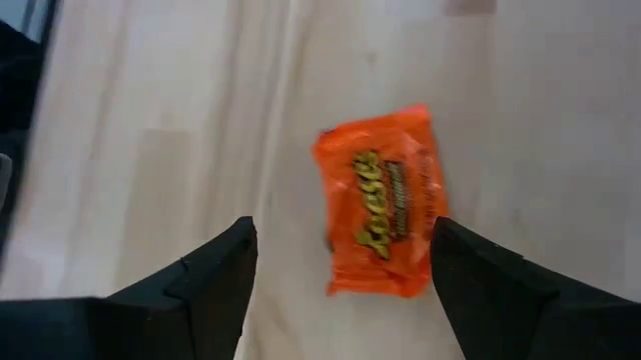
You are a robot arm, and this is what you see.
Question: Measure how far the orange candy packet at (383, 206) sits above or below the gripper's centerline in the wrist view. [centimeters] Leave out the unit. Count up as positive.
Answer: 0.4

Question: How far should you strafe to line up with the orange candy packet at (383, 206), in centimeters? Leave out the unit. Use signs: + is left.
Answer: -1.4

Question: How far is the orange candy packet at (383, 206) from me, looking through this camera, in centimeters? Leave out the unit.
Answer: 12.2

